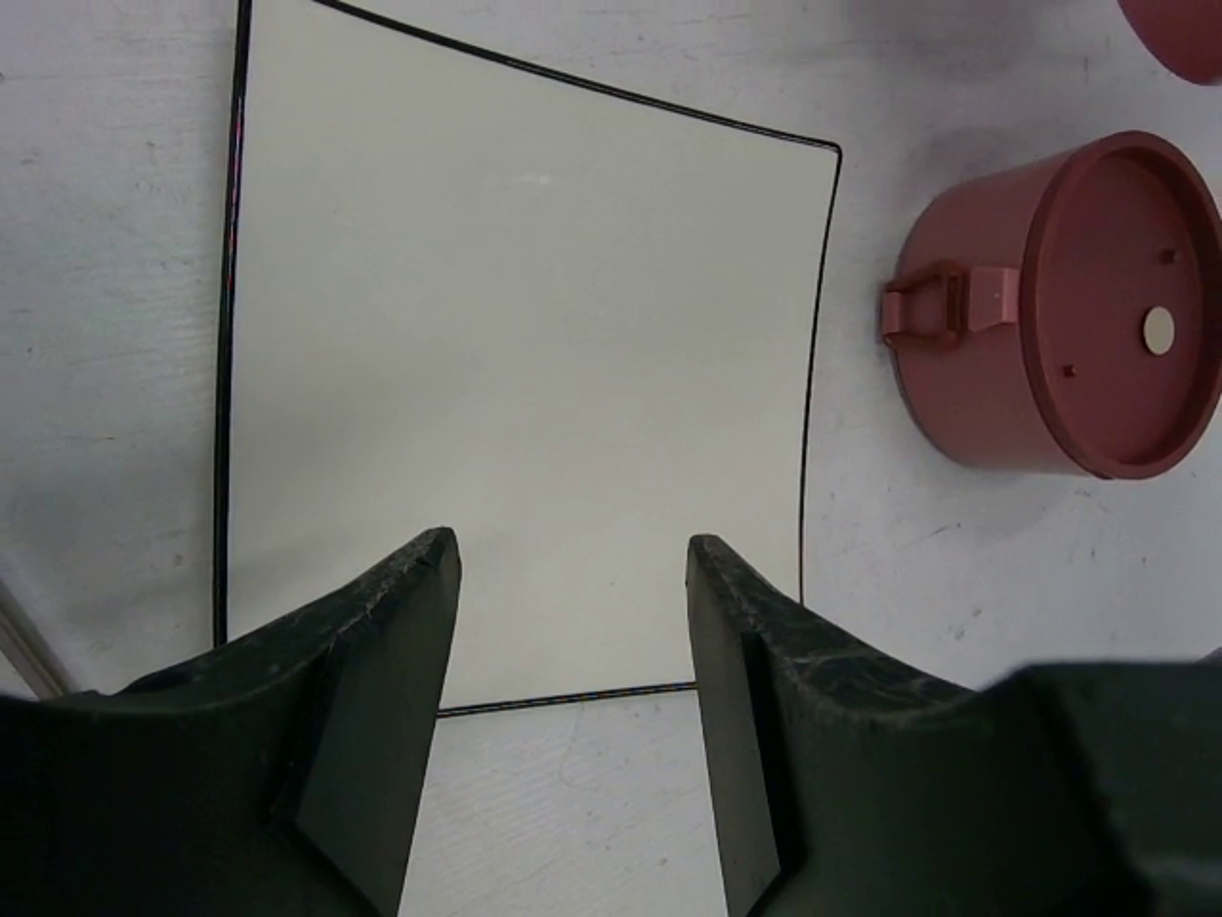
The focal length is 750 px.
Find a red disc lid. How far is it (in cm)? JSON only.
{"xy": [1121, 272], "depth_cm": 32.0}
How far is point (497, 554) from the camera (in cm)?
25.7
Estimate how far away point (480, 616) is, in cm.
25.4
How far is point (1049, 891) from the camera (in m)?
0.04
